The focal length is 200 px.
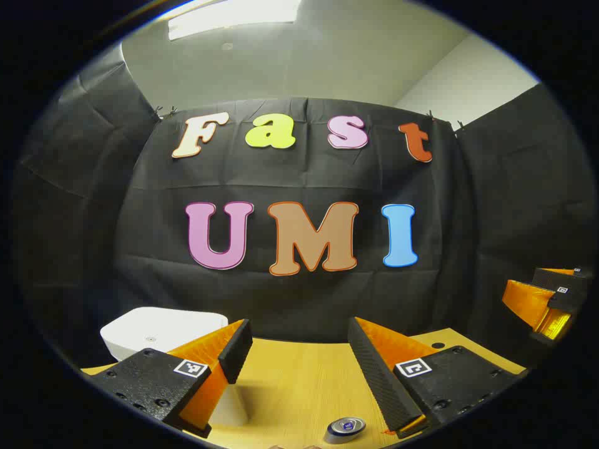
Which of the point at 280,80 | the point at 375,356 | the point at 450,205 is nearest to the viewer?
the point at 375,356

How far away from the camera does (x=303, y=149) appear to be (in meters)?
0.81

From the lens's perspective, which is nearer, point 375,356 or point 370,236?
point 375,356

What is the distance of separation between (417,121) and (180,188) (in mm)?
1254

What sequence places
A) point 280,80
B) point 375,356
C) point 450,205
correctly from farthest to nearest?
1. point 280,80
2. point 450,205
3. point 375,356

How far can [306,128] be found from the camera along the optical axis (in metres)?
0.82

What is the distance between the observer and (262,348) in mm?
570

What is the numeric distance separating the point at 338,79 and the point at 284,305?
2.18m

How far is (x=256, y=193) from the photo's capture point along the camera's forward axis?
2.554 ft

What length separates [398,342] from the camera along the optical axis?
88 millimetres

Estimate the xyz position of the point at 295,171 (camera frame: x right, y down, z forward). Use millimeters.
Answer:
(-17, -249, 795)

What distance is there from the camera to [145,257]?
0.70 meters

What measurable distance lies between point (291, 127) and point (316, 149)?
18.2cm

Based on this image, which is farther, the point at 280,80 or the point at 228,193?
the point at 280,80

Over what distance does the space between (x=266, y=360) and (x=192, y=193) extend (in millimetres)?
807

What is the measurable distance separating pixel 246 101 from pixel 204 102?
5.000 feet

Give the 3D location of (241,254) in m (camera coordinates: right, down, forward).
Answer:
(-0.227, 0.132, 0.745)

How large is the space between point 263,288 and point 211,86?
2316 mm

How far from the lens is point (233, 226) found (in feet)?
2.48

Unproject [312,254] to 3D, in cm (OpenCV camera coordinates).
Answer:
(4.8, 12.8, 73.9)

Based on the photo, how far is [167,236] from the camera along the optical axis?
74.7 centimetres

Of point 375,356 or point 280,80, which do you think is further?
point 280,80

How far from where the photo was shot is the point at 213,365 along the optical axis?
0.07 m
